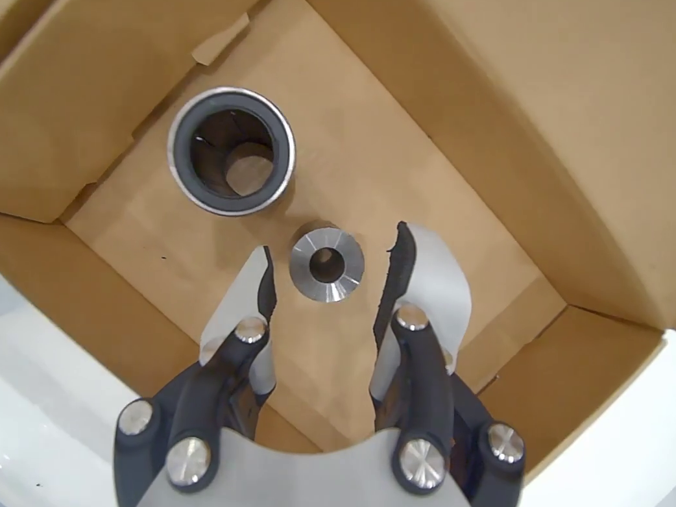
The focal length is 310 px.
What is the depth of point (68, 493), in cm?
21.4
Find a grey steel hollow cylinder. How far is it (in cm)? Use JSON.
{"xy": [244, 176], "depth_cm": 18.9}
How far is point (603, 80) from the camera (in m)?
0.109
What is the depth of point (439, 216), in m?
0.201
